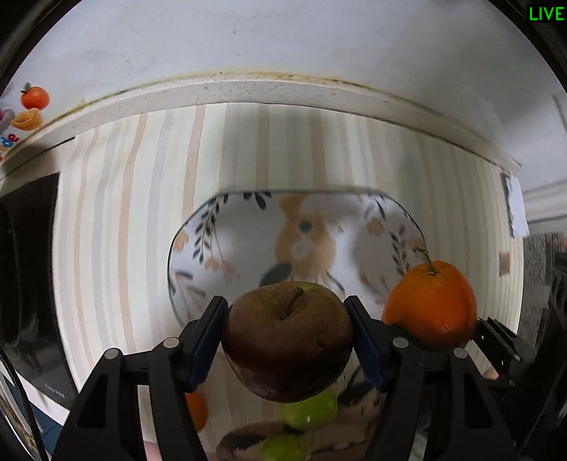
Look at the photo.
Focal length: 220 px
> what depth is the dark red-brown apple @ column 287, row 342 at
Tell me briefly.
Somewhere near 3.0 inches.
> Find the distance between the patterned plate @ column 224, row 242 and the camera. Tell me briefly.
Looks like 8.7 inches.
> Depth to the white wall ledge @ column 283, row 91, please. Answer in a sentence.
The white wall ledge @ column 283, row 91 sits about 9.4 inches away.
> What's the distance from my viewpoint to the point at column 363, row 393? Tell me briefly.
Maybe 9.1 inches.
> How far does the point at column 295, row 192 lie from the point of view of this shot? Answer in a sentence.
Its depth is about 9.6 inches.
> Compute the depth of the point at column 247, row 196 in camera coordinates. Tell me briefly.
Roughly 8.8 inches.
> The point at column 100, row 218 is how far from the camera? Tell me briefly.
About 8.4 inches.
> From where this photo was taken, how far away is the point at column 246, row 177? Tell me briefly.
Approximately 9.8 inches.
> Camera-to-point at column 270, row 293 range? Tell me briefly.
About 3.8 inches.
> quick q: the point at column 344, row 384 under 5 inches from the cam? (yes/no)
no
